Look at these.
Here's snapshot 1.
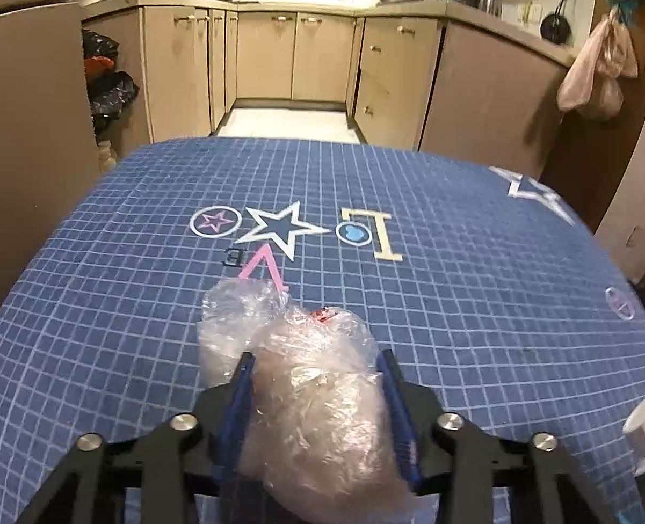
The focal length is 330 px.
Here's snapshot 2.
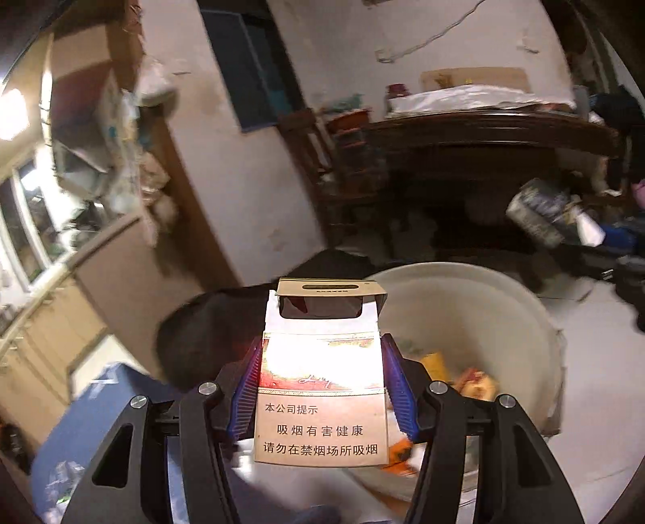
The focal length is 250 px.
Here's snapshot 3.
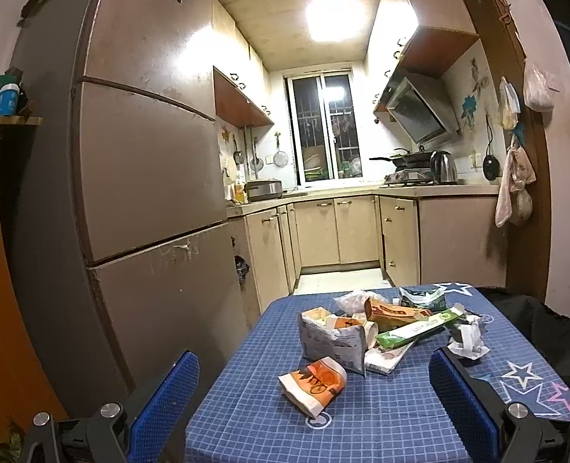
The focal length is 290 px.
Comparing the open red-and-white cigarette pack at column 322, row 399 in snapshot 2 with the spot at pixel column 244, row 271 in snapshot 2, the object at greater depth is the spot at pixel column 244, row 271 in snapshot 2.
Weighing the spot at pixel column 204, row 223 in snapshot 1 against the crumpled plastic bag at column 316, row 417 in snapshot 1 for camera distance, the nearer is the crumpled plastic bag at column 316, row 417 in snapshot 1.
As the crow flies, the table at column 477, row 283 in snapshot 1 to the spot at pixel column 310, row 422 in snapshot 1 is 18.5 centimeters.
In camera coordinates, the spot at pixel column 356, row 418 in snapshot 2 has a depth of 8.7 centimeters.
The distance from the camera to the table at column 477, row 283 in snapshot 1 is 22.7 centimeters.
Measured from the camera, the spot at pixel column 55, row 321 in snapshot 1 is 16.2 centimeters away.
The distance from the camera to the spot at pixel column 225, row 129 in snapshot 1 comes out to 181.9 centimeters.
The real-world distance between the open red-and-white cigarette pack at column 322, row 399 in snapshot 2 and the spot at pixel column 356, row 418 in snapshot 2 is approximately 1.6 centimeters.
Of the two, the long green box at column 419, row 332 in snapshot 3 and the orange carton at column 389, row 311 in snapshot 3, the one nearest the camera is the long green box.
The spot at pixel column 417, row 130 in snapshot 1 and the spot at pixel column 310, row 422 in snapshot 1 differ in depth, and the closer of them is the spot at pixel column 310, row 422 in snapshot 1.
